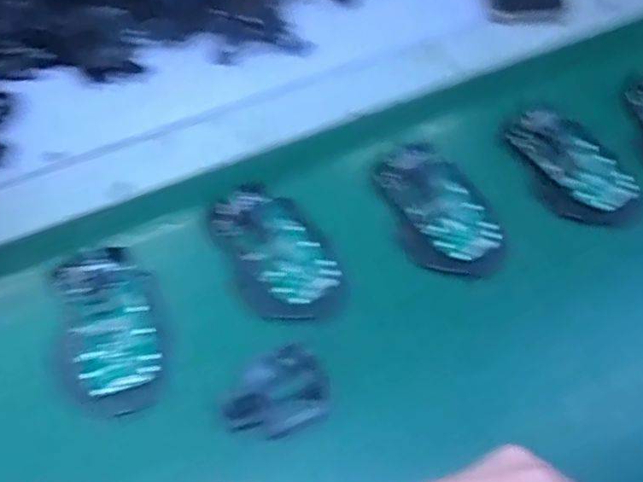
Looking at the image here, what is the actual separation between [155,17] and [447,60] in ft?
0.87

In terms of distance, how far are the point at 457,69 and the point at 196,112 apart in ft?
0.76

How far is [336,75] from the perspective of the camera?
56.6 centimetres

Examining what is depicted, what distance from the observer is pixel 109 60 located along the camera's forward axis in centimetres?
54.1

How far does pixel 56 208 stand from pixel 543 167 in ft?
1.23

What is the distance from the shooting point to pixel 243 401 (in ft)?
1.32

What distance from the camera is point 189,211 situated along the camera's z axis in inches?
18.44

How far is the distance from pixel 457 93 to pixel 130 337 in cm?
34.1

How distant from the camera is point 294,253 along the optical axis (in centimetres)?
45.5

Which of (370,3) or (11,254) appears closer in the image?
(11,254)

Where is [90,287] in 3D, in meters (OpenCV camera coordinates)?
(-0.159, 0.031, 0.425)

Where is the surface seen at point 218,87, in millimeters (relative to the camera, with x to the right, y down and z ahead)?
(-90, -131, 542)

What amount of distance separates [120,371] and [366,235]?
19.6cm

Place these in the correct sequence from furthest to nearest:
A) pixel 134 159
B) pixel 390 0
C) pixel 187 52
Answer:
1. pixel 390 0
2. pixel 187 52
3. pixel 134 159

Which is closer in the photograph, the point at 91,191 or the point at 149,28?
the point at 91,191

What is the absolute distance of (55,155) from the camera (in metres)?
0.49

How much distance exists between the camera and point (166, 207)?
47.1cm

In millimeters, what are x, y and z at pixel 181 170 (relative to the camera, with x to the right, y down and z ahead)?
(-112, -56, 499)

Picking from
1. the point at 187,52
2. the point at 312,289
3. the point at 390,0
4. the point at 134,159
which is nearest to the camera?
the point at 312,289

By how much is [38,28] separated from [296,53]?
223 millimetres

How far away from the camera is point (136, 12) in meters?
0.57

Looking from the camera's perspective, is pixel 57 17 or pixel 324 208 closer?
pixel 324 208

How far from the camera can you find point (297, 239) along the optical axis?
46.3cm
